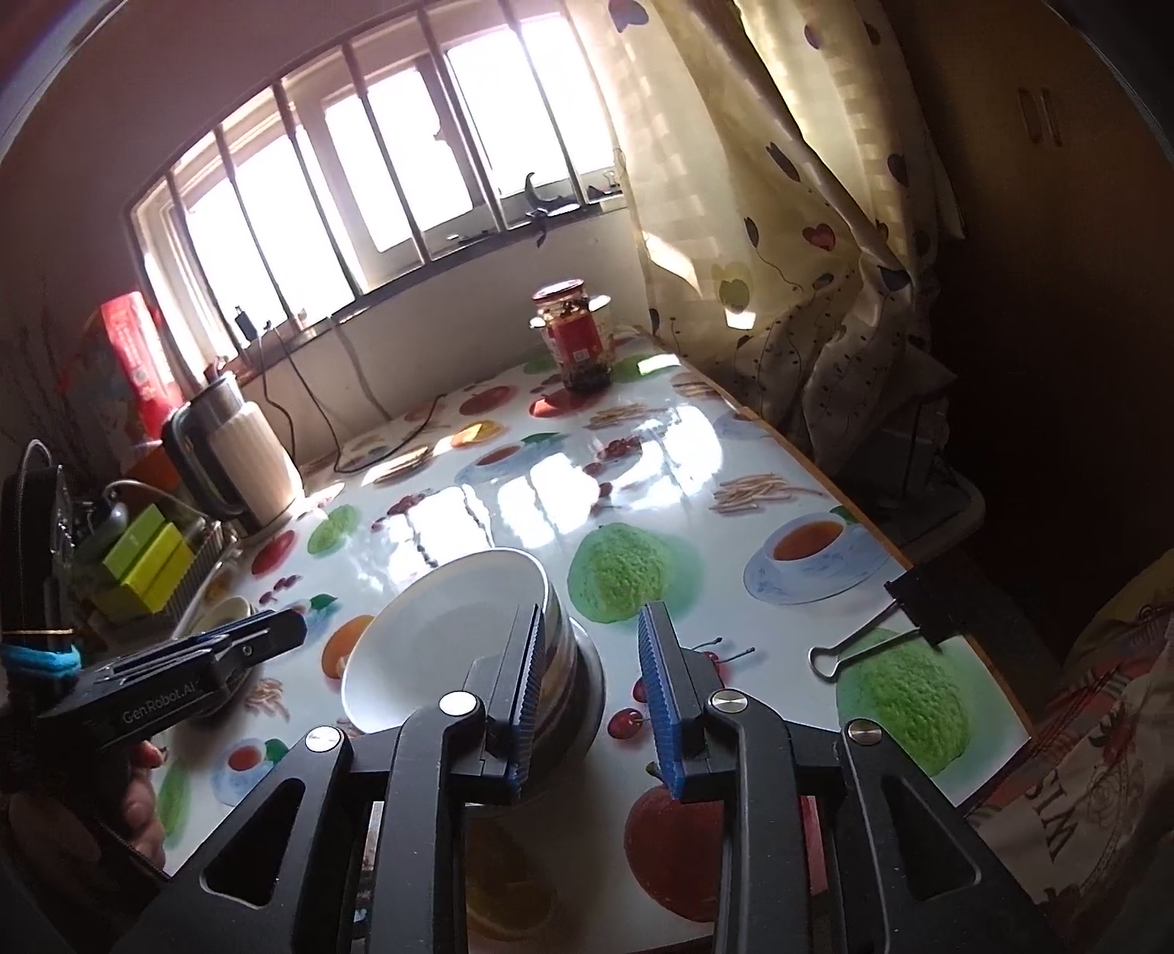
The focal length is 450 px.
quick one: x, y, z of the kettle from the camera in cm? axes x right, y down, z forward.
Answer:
(-50.1, -7.3, 46.7)
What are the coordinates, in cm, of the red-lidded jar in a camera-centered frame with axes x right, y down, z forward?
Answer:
(-1.7, -18.8, 50.7)
